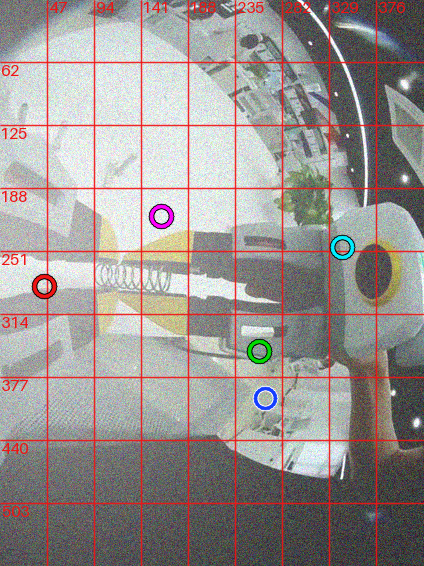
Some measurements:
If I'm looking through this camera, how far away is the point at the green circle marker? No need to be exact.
93 millimetres
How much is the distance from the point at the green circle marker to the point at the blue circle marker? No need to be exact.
3468 millimetres
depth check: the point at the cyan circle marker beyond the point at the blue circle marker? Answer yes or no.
no
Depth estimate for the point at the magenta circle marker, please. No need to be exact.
323 millimetres
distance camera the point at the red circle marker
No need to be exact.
169 millimetres
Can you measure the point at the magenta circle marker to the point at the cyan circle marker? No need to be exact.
304 millimetres
